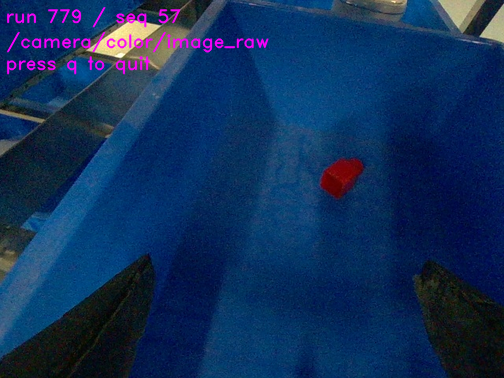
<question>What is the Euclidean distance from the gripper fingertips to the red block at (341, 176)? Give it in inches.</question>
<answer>12.6 inches, roughly.</answer>
